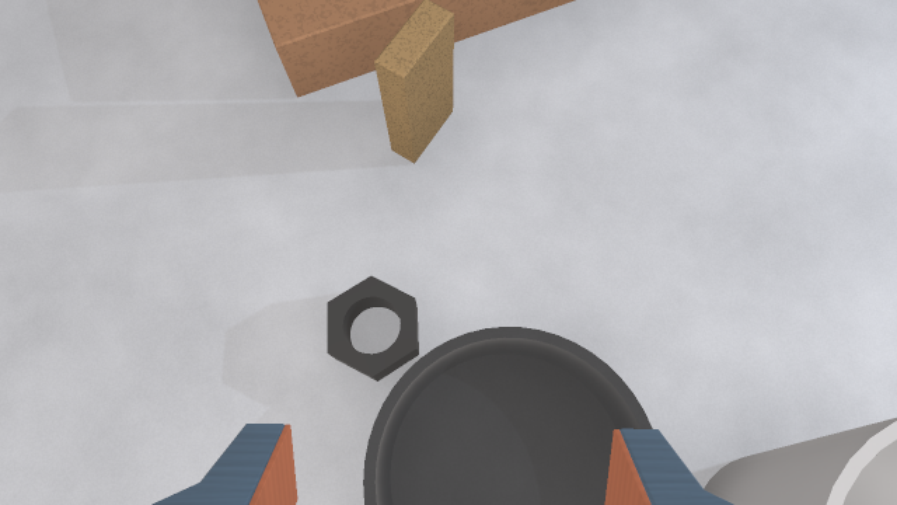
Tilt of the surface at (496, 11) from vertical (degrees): 0
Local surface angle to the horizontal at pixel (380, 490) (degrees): 79
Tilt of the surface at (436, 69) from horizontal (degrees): 90
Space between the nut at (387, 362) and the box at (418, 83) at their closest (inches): 2.2
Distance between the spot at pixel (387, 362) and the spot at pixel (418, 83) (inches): 3.9
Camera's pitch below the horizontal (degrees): 72
